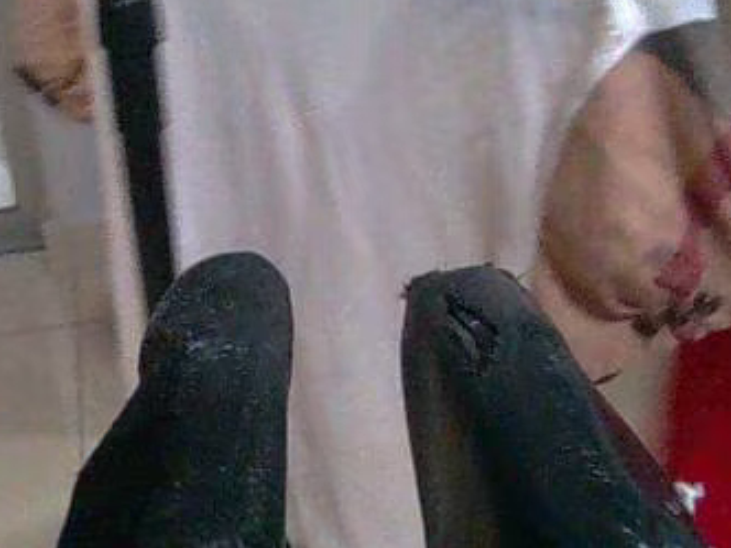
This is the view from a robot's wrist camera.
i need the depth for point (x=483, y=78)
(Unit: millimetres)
Roughly 400 millimetres from the viewpoint.

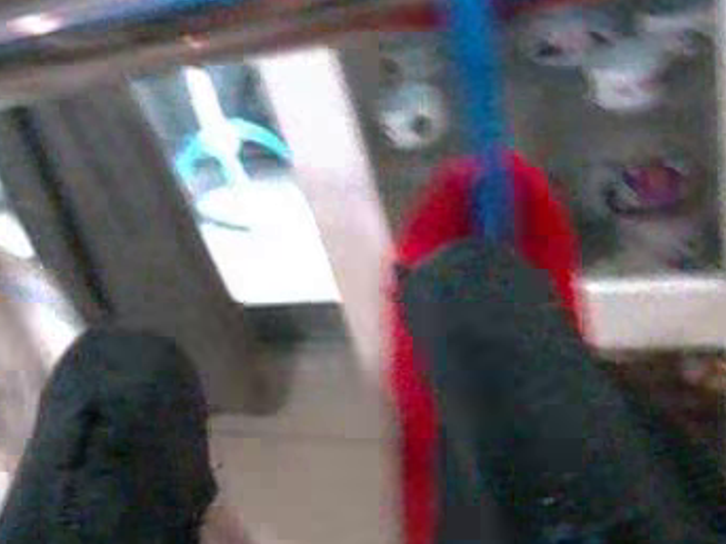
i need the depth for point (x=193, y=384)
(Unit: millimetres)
Roughly 92 millimetres from the viewpoint.

